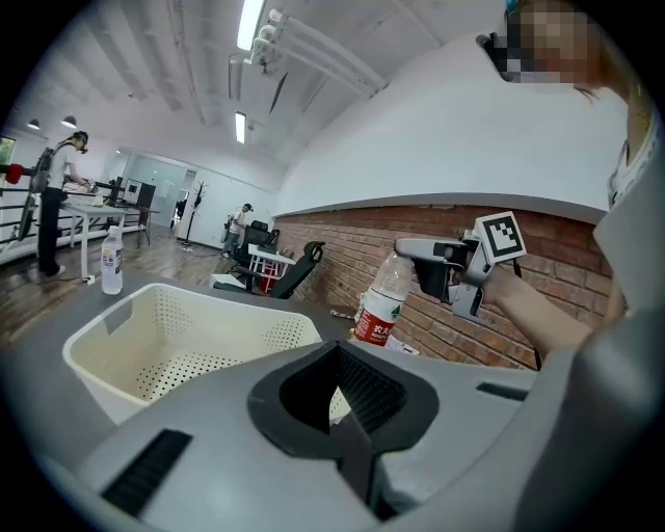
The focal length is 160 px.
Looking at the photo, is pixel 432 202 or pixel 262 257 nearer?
pixel 432 202

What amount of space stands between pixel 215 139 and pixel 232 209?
2.155 m

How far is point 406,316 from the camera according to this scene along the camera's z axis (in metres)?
0.683

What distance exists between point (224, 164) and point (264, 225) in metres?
2.617

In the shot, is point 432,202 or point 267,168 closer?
point 432,202

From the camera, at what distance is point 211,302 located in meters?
0.280

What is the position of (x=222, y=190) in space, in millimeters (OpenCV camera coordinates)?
(-3103, -2065, 3675)

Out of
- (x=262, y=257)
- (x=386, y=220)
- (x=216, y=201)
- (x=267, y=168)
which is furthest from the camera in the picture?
(x=267, y=168)

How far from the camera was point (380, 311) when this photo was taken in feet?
0.767

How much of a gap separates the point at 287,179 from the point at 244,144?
186.2cm

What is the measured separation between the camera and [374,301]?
9.45 inches

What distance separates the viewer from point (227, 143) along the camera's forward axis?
332.5 cm

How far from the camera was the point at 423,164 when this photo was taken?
616mm

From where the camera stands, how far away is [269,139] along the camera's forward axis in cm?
313.2

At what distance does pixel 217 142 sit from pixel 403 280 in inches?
222.49

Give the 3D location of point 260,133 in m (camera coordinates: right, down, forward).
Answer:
(-1.726, -3.099, 2.906)

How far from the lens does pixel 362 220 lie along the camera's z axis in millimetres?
1122
